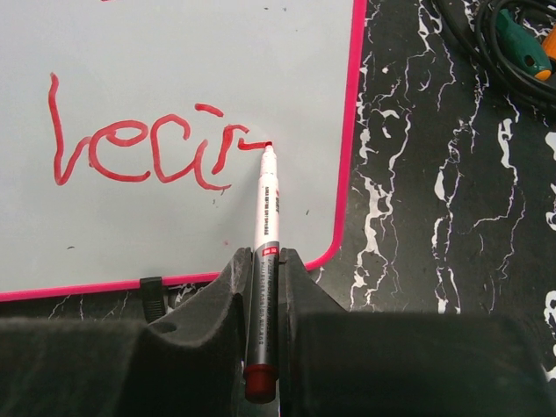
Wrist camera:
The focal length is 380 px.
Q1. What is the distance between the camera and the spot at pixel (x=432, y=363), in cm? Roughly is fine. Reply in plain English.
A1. 3 cm or so.

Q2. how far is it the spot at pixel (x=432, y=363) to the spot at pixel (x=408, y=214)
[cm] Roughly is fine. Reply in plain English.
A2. I'd say 29 cm.

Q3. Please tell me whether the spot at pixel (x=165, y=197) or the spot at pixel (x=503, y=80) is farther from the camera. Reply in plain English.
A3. Farther: the spot at pixel (x=503, y=80)

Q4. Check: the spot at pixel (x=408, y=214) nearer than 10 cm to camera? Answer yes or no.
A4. no

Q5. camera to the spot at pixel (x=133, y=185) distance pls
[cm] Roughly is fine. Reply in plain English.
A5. 21 cm.

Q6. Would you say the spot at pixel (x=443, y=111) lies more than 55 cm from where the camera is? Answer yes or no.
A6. no

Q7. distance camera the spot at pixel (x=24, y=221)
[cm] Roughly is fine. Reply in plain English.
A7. It's 21 cm away.

